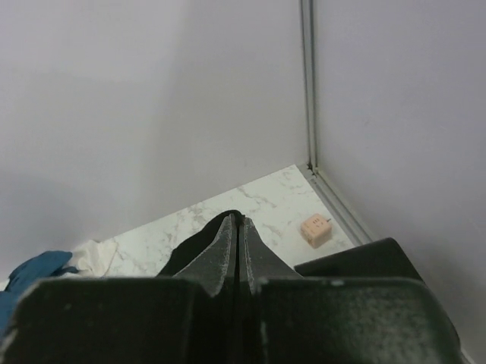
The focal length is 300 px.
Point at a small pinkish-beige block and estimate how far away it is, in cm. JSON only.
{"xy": [316, 229], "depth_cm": 72.7}
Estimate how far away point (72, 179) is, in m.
0.74
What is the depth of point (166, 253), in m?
0.84
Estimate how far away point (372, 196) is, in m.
0.71
